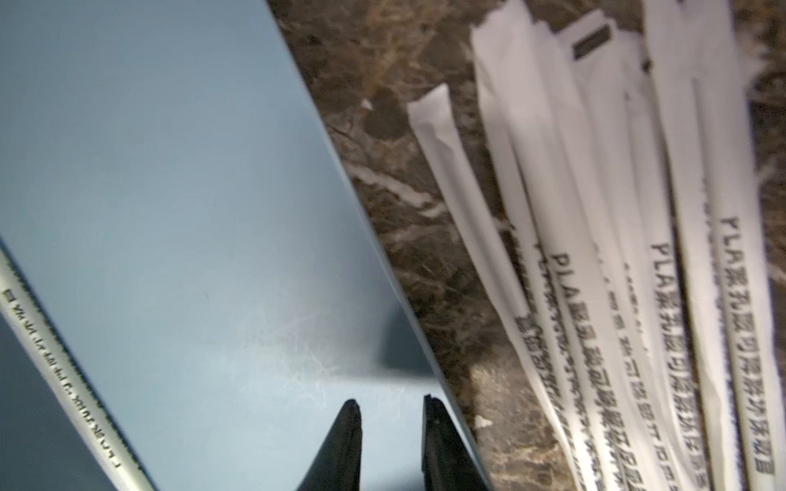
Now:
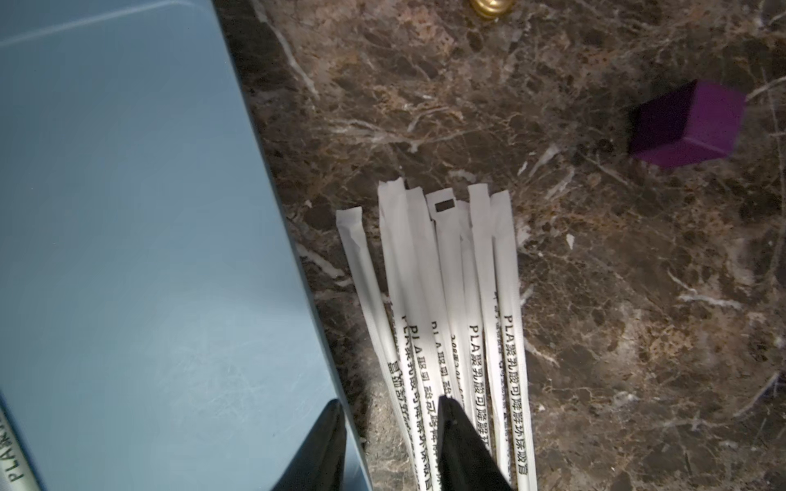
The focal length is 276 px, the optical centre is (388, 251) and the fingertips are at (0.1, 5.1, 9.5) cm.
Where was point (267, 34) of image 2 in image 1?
out of view
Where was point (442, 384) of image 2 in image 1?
[618, 341]
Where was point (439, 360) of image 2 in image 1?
[610, 304]
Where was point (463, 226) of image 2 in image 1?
[629, 74]
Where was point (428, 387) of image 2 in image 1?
[593, 349]
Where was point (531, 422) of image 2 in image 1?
[779, 393]
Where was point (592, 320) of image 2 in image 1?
out of view
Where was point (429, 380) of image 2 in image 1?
[595, 337]
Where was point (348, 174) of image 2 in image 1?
[418, 40]
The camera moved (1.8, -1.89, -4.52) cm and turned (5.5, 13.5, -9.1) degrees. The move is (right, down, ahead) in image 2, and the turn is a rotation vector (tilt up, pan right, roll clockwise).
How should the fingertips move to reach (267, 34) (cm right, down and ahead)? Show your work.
Match in image 1: out of view, so can't triangulate
Depth ≈ 13.7 cm
Right of the camera ≈ -6.0 cm
Down from the camera ≈ -10.1 cm
From the fingertips = (right, down, depth) - fingertips = (-6.0, -10.1, 13.7) - (0.1, 5.1, 9.5) = (-6.1, -15.2, 4.2) cm
Between the fingers? no
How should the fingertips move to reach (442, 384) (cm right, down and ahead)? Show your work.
Match in image 1: (618, 341)
Lens distortion: small
Corrected for the turn = (618, 341) rotated by (-5.5, -13.5, 9.1) degrees = (515, 383)
Parallax in x = 515 - 442 = 73 px
Pixels from centre = 515 - 388 = 127 px
Depth = (focal length * move right - pixels from centre * move ahead) / parallax = (276 * 1.8 - 127 * (-4.52)) / 73 = (496.8 - (-574.04)) / 73 = 1070.84 / 73 = 14.7 cm
Right of the camera ≈ 2.9 cm
Down from the camera ≈ 6.6 cm
From the fingertips = (right, down, depth) - fingertips = (2.9, 6.6, 14.7) - (0.1, 5.1, 9.5) = (2.8, 1.5, 5.2) cm
Between the fingers? no
